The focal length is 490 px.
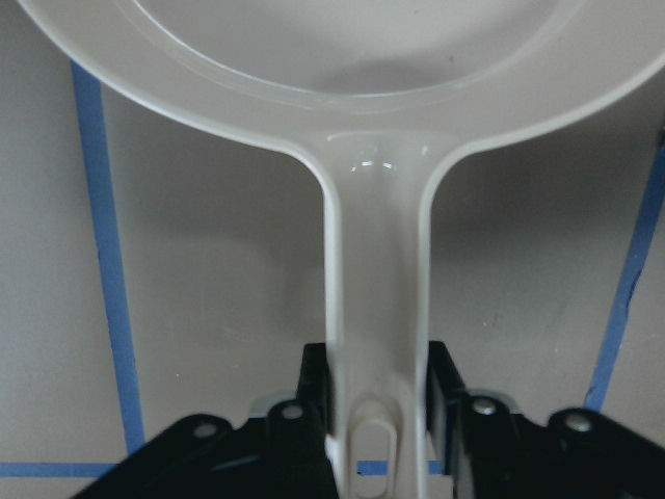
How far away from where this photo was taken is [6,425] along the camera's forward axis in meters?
0.239

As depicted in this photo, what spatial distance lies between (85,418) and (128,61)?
17.7 centimetres

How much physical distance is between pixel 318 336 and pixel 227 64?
0.125 meters

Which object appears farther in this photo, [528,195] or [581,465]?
[528,195]

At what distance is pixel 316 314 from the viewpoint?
227 millimetres

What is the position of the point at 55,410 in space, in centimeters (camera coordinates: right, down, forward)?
(-14.0, 7.9, 23.7)

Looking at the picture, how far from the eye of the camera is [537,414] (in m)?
0.256

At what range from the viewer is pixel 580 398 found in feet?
0.833

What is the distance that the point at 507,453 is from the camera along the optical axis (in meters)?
0.089

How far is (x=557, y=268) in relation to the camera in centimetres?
22.6

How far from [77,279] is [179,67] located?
105 millimetres

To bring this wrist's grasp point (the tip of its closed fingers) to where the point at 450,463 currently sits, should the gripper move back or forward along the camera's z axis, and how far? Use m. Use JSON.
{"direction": "back", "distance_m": 0.033}

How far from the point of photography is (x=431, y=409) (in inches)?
5.62

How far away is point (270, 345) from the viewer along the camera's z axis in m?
0.231

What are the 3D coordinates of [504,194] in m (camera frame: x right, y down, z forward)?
(0.071, -0.023, 0.212)

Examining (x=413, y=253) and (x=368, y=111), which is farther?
(x=368, y=111)

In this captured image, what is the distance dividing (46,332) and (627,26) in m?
0.264

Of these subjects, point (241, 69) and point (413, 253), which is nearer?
point (413, 253)

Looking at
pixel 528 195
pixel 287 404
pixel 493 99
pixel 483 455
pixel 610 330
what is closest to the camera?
pixel 483 455

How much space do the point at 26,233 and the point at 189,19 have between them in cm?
11.3

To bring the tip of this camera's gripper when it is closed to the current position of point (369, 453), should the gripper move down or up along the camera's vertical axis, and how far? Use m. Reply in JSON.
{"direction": "down", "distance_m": 0.061}

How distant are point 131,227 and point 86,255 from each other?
0.024 m

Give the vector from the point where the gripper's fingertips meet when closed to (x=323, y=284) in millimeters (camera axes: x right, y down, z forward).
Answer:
(-19, -22, 63)

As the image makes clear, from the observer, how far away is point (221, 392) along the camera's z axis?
0.239 meters

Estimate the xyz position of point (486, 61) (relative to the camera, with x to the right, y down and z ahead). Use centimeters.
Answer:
(5.8, -7.4, 19.3)

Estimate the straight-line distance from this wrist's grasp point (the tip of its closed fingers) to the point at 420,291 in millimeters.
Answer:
29

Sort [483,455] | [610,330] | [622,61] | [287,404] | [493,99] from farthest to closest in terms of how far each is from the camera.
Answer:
[610,330]
[493,99]
[622,61]
[287,404]
[483,455]
